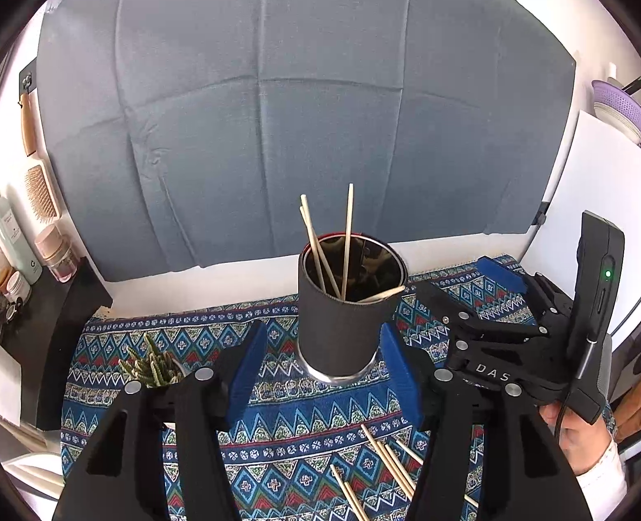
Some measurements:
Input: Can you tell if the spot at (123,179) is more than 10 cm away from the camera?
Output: Yes
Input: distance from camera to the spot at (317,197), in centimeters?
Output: 40.2
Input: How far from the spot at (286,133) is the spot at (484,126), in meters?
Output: 0.378
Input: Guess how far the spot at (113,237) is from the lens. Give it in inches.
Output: 13.5
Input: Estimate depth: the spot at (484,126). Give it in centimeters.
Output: 36.3
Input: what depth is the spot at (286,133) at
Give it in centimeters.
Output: 31.8
